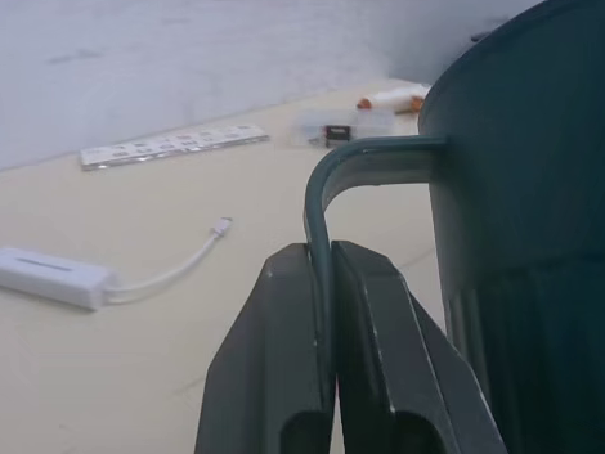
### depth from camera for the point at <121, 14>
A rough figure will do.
21 inches

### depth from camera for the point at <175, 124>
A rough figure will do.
24 inches

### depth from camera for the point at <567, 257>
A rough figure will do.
3 inches

